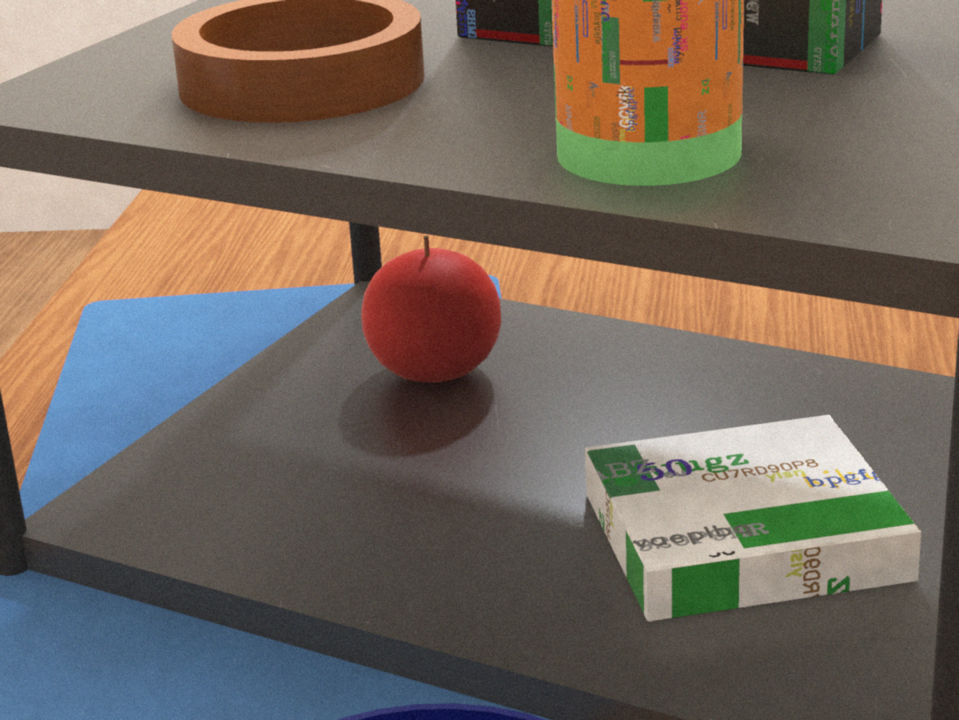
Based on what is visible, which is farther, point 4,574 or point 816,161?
point 4,574

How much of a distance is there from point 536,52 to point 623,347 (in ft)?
0.736

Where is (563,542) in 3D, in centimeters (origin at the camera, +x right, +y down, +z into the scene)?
(3.5, 7.6, 75.5)

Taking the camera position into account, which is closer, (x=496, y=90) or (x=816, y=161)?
(x=816, y=161)

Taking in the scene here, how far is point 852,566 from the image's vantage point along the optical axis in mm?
705

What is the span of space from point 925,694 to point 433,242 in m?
0.538

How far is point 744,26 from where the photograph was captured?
69.8 centimetres

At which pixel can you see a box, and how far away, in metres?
[748,518], 0.718 metres

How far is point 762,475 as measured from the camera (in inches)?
29.43

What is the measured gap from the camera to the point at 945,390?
86.0 centimetres

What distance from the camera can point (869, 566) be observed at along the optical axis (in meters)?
0.706

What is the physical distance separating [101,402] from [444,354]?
19.3cm

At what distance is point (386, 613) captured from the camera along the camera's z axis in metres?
0.714

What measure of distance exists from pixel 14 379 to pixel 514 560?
0.354 m

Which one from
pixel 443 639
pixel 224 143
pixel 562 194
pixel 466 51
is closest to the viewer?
pixel 562 194

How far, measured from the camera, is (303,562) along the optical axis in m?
0.751

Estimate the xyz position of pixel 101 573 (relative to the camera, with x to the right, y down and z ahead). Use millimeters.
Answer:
(-160, 90, 766)

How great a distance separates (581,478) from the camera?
801 millimetres
